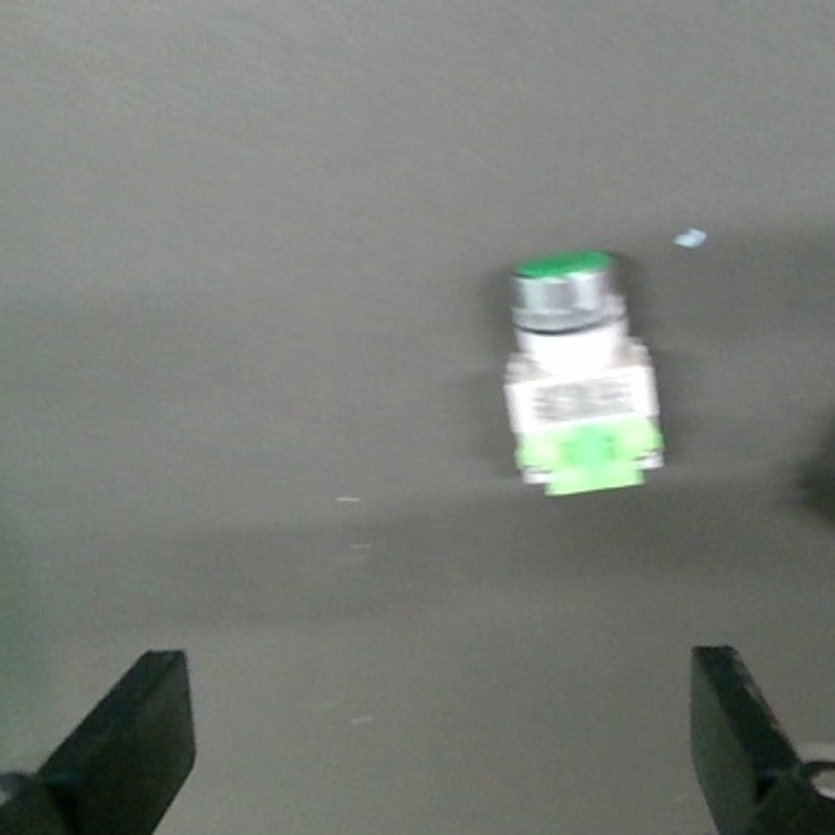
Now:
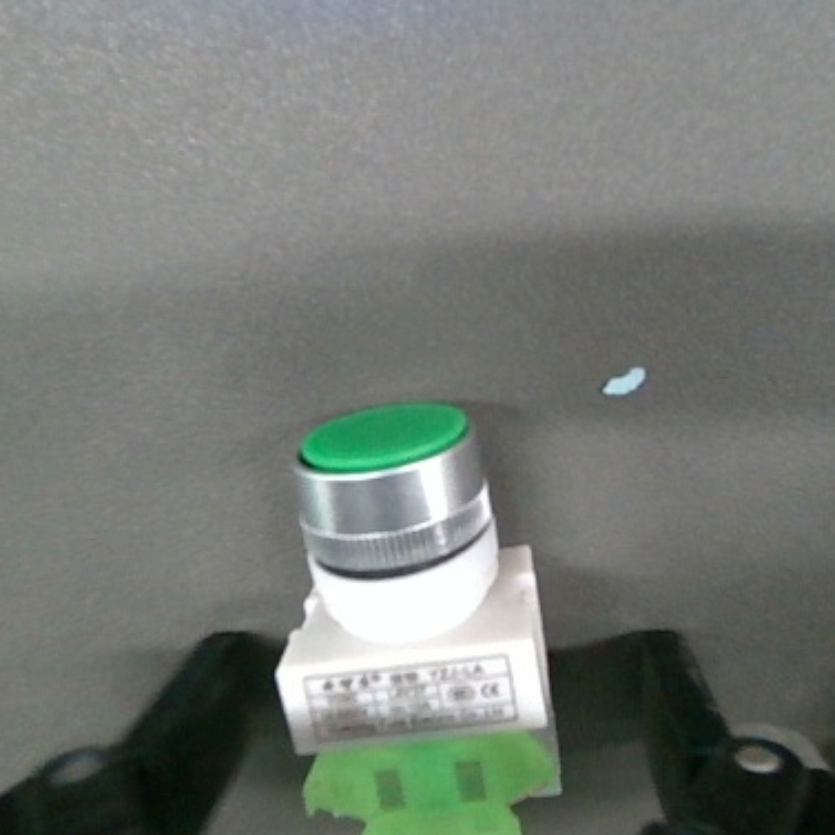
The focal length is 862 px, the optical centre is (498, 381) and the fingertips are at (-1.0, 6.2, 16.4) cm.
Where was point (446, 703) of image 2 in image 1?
[598, 402]
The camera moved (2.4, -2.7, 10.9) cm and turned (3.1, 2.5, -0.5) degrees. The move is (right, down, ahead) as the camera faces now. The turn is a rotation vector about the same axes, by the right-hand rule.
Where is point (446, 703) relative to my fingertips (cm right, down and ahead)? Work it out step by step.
Same point in image 1: (598, 402)
Lens distortion: small
Without the rotation = (598, 402) rotated by (-3.1, -2.5, 0.5) degrees = (560, 449)
Disparity in y = 449 - 703 = -254 px
Pixels from centre = 449 - 381 = 68 px
Depth = (focal length * move down - pixels from centre * move ahead) / disparity = (862 * (-2.7) - 68 * 10.9) / (-254) = (-2327.4 - 741.2) / (-254) = -3068.6 / (-254) = 12.1 cm
Right of the camera = (x - centre x) * depth / focal length = (446 - 498) * 12.1 / 862 = -0.7 cm
Down from the camera = (y - centre y) * depth / focal length = (703 - 381) * 12.1 / 862 = 4.5 cm
Offset = (right, down, depth) - fingertips = (-0.7, 4.5, 12.1) - (-1.0, 6.2, 16.4) = (0.3, -1.7, -4.3) cm
Is that point where the fingertips would close? no
